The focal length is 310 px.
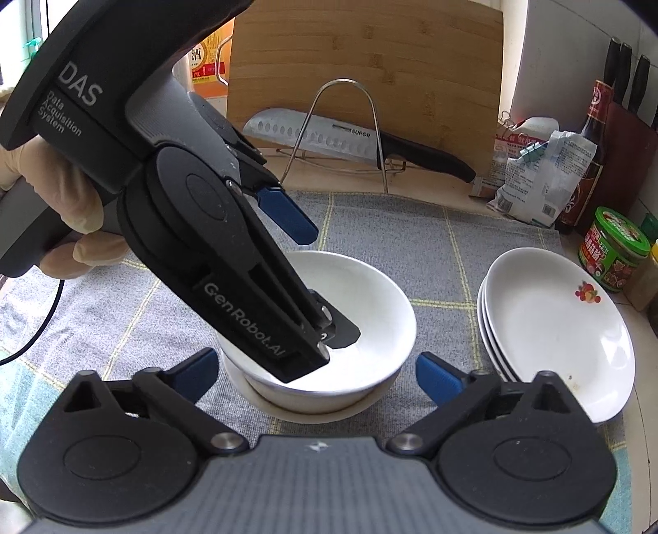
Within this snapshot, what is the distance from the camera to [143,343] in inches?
8.97

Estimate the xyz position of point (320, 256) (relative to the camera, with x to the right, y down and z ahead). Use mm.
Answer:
(1, -15, 190)

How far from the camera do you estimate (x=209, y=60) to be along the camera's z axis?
36.0cm

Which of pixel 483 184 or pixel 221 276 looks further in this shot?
pixel 483 184

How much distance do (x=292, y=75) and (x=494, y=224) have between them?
32.1 centimetres

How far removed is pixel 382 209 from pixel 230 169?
0.273m

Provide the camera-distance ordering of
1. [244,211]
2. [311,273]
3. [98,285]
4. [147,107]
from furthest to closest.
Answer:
[98,285]
[311,273]
[244,211]
[147,107]

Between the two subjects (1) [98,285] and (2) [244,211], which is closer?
(2) [244,211]

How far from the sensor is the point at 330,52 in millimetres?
297

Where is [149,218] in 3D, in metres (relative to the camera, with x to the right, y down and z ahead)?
(-0.042, -0.016, 0.067)

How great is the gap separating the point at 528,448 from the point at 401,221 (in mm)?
324

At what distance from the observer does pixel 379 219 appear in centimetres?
34.9

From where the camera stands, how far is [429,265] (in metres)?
0.297

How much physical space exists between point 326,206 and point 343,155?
0.069 metres

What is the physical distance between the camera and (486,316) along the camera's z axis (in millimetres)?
205

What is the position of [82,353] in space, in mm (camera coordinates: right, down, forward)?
(-219, 66, 213)

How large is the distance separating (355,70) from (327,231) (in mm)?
207

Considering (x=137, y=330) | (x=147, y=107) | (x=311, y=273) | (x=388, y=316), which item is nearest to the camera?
(x=147, y=107)

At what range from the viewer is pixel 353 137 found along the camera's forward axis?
337 mm

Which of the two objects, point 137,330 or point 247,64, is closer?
point 137,330

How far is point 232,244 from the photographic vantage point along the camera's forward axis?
85 millimetres

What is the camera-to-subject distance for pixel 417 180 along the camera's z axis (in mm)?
416

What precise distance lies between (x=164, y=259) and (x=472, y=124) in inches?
15.25
